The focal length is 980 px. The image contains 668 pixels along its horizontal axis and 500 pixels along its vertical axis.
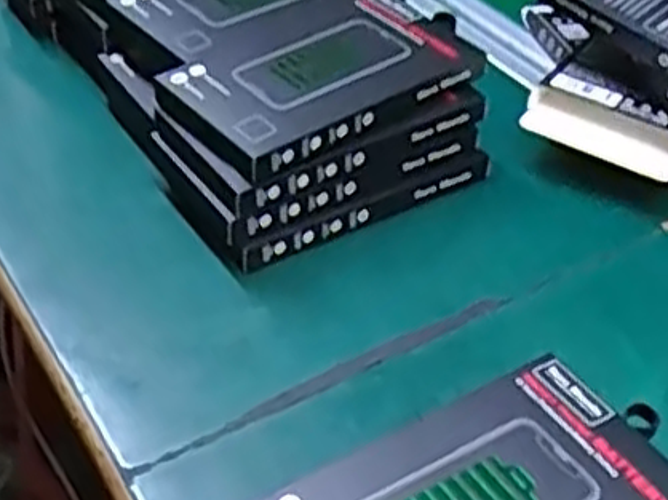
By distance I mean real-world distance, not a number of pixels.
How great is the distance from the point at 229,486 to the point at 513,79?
0.790 feet

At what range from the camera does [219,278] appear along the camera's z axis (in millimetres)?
419

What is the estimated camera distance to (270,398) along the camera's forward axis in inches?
14.68

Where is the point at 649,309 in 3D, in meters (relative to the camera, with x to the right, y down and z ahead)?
(0.134, 0.025, 0.418)

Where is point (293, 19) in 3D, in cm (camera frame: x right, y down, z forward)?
(-2.0, -11.0, 47.8)

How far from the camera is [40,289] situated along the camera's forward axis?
418 mm

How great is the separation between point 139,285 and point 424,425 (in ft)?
0.521

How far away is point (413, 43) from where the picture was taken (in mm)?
458

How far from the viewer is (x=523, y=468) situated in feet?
1.031

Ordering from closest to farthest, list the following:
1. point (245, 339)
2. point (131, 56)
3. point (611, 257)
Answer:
1. point (245, 339)
2. point (611, 257)
3. point (131, 56)

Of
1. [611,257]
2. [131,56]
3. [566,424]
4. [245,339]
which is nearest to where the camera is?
[566,424]

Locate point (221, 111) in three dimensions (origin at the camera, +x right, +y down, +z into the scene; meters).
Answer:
(-0.049, -0.060, 0.428)

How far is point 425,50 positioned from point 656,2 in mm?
112

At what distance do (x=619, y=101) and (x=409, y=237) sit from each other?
4.72 inches

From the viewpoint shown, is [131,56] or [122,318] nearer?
[122,318]

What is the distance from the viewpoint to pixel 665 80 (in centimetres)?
45.7

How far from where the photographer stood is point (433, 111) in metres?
0.450

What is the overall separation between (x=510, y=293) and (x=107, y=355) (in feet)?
0.559

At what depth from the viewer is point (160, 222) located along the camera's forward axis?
0.455 m

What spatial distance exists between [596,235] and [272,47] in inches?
6.79

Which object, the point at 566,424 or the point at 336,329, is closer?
the point at 566,424

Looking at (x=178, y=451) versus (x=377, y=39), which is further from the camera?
(x=377, y=39)

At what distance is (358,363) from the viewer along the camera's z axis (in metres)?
0.389
